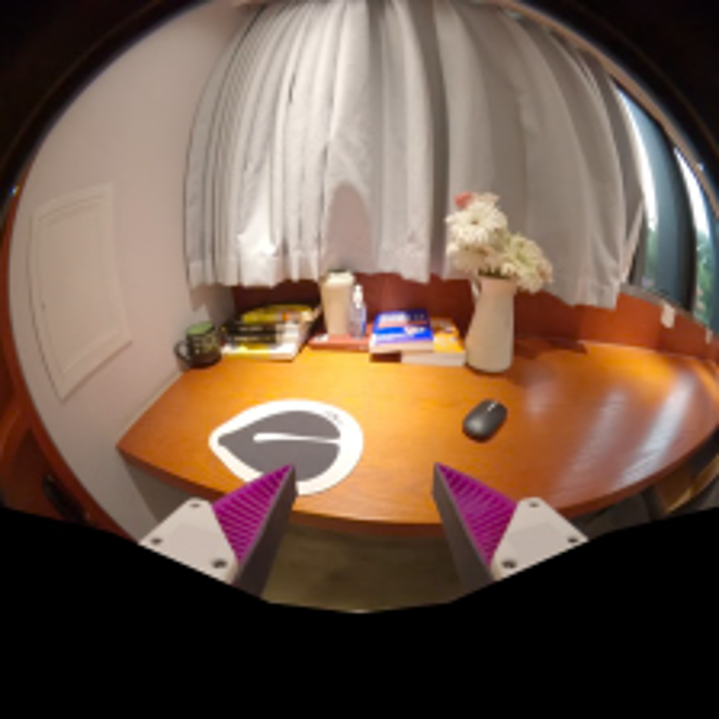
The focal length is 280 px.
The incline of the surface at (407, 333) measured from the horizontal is 6°.
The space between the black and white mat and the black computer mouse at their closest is 7 in.
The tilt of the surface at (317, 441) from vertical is 89°.
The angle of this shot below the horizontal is 29°.
